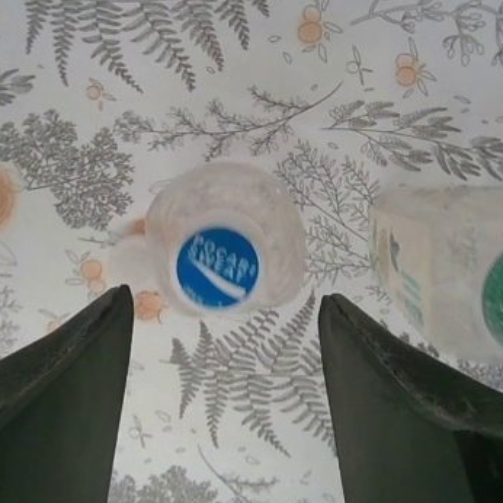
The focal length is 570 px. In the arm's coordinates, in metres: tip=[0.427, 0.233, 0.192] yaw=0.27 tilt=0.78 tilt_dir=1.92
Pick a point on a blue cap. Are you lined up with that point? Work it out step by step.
Blue cap: pixel (217, 268)
Where the gripper would land, going straight down: (229, 288)
Offset right in the image ≈ -0.003 m
Offset up in the image ≈ 0.006 m
Image right, in the arm's axes = (cos(yaw), sin(yaw)) = (cos(0.27), sin(0.27)) = (0.964, 0.267)
Image up, in the arm's axes = (-sin(yaw), cos(yaw)) = (-0.267, 0.964)
Move = offset right * image right + offset up * image up = -0.003 * (0.964, 0.267) + 0.006 * (-0.267, 0.964) = (-0.004, 0.005) m
Target = tip + move = (0.427, 0.233) + (-0.004, 0.005) = (0.423, 0.238) m
Length of the move = sqrt((-0.004)^2 + 0.005^2) = 0.006 m
Lined up (within 0.02 m)? 0.006 < 0.02, so yes
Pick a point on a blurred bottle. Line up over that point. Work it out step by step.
Blurred bottle: pixel (490, 290)
Where the gripper would land, going straight down: (229, 288)
Offset right in the image ≈ 0.078 m
Offset up in the image ≈ -0.001 m
Image right, in the arm's axes = (cos(yaw), sin(yaw)) = (cos(0.27), sin(0.27)) = (0.964, 0.267)
Image up, in the arm's axes = (-sin(yaw), cos(yaw)) = (-0.267, 0.964)
Move = offset right * image right + offset up * image up = 0.078 * (0.964, 0.267) + (-0.001) * (-0.267, 0.964) = (0.075, 0.020) m
Target = tip + move = (0.427, 0.233) + (0.075, 0.020) = (0.502, 0.253) m
Length of the move = sqrt(0.075^2 + 0.020^2) = 0.078 m
Lined up to begin with (within 0.02 m)? 0.078 >= 0.02, so no
